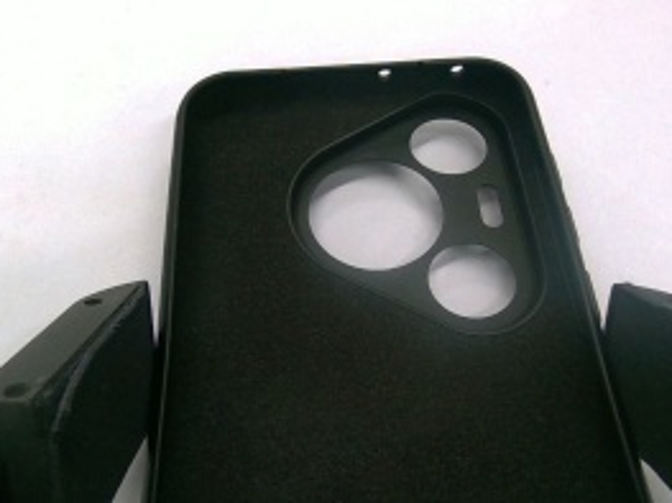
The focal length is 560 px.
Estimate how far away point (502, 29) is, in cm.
15.5
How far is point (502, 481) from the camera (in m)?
0.084
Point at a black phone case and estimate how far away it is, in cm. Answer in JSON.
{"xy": [397, 465], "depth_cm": 8.6}
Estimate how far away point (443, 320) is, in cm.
9.8
